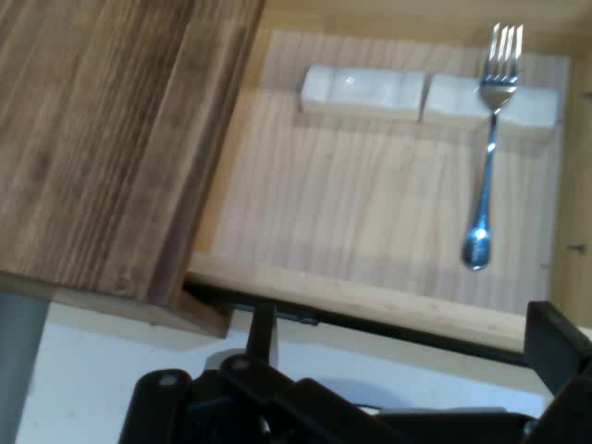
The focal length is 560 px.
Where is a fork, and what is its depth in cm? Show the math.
Position in the image: (498, 85)
Edges: (469, 267), (507, 26)
Size in pixels = √((507 - 469)² + (267 - 26)²) = 244 px
Physical size ≈ 21.0 cm
Distance = focal length × physical size / size in pixels = 560 × 21.0 / 244 = 48.2 cm
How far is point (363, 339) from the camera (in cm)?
45.6
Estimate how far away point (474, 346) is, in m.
0.399
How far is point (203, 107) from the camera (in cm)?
40.2
